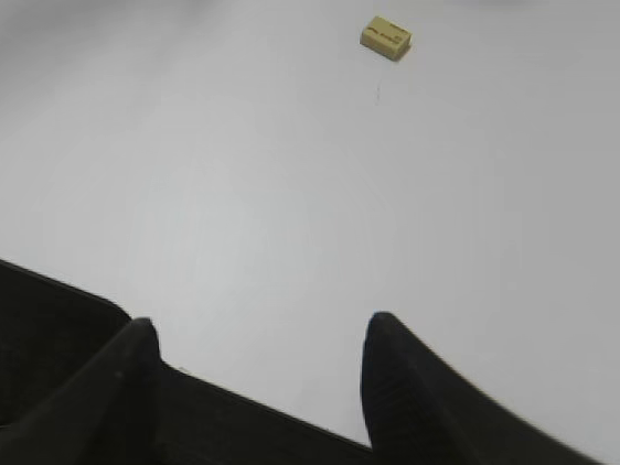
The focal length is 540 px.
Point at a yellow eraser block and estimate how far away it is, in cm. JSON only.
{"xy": [385, 36], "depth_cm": 39.7}
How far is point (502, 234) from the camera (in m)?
0.340
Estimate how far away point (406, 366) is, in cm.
9.3
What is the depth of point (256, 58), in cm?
40.6
